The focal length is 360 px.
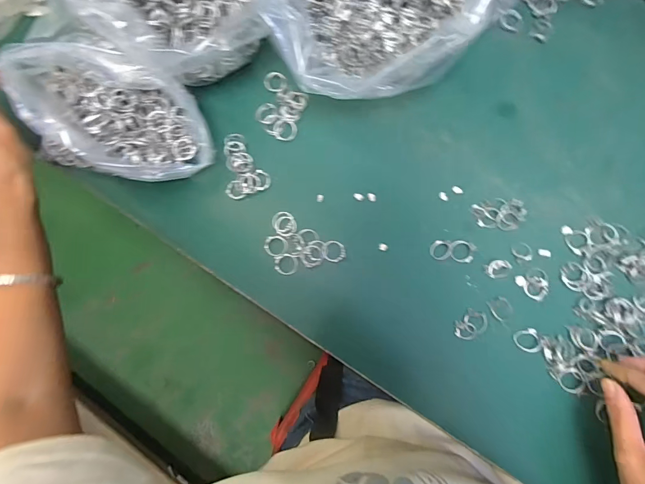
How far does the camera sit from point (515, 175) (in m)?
0.367

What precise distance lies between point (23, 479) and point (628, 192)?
54.2cm

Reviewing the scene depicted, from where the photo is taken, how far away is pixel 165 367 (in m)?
1.088

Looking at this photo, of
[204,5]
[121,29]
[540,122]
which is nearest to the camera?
[121,29]

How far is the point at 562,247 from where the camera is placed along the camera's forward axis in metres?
0.353

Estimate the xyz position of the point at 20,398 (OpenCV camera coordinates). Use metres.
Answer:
(-0.240, 0.124, 0.286)

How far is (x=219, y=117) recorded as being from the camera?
40.0 cm

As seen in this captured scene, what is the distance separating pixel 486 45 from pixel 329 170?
0.212 m

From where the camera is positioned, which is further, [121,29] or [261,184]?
[261,184]

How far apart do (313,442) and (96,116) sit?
1.341 feet

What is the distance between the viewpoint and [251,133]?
0.394 meters

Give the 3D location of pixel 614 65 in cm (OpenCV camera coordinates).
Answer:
(30.2, -18.3, 37.0)

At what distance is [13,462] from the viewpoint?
0.755 feet

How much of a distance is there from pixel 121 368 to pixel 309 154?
101.5 cm

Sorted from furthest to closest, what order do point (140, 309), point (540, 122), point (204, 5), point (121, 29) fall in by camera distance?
point (140, 309), point (540, 122), point (204, 5), point (121, 29)

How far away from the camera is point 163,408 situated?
1044 mm

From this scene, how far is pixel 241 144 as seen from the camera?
15.32 inches

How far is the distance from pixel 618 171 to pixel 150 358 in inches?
46.22

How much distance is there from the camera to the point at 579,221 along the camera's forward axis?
1.165ft

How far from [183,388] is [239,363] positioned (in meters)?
0.178

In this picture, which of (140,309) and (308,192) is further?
(140,309)

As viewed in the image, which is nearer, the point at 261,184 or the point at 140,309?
the point at 261,184

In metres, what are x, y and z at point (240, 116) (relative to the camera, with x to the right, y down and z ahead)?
(-0.092, -0.140, 0.399)
